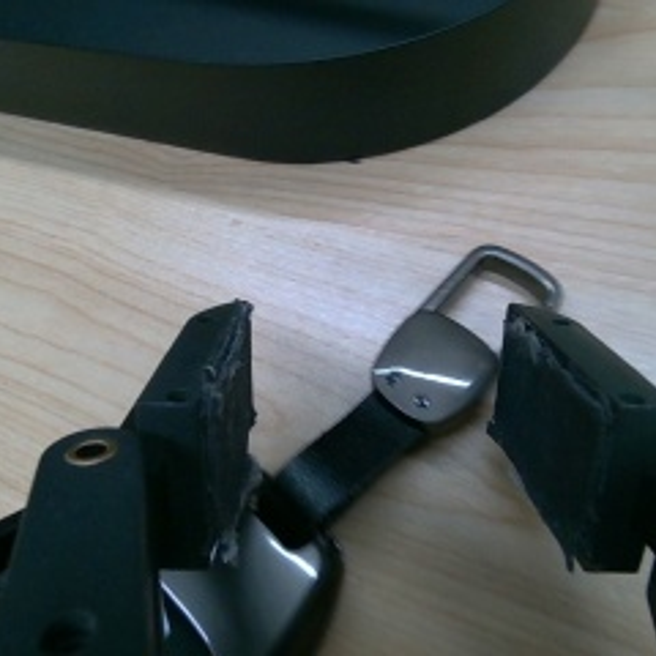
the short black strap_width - 1.2 centimeters
